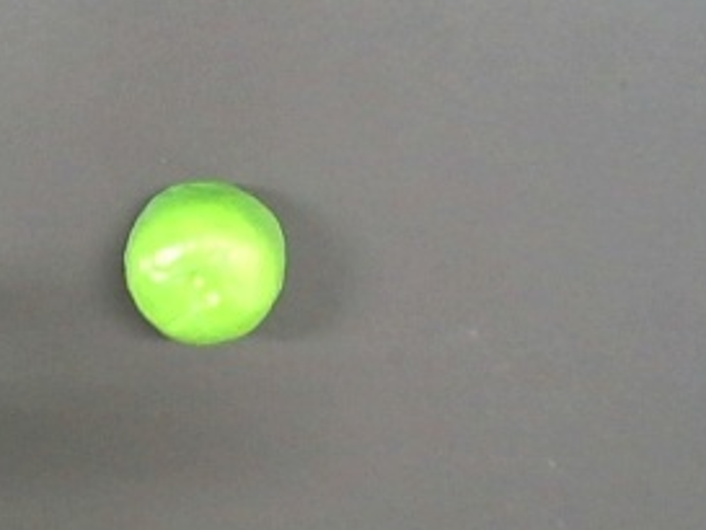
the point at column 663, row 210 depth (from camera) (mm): 528
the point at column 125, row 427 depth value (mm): 534
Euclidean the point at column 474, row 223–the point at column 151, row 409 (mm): 197
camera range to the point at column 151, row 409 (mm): 533
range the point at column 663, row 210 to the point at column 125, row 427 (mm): 303
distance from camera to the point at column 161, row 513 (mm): 548
